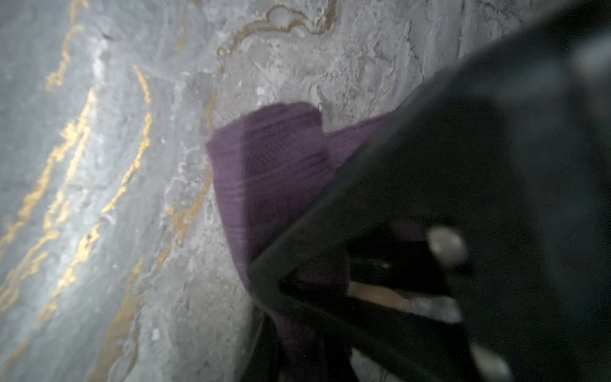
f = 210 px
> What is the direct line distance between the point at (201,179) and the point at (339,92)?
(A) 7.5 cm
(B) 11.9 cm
(A) 7.5 cm
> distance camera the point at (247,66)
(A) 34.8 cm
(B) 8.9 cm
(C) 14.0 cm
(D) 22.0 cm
(B) 8.9 cm
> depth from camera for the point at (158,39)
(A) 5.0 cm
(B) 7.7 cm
(B) 7.7 cm
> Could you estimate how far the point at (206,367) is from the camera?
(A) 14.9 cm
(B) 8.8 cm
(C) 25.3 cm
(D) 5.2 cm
(B) 8.8 cm
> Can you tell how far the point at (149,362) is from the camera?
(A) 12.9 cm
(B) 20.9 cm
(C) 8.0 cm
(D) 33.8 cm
(C) 8.0 cm
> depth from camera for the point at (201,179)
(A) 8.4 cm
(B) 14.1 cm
(A) 8.4 cm
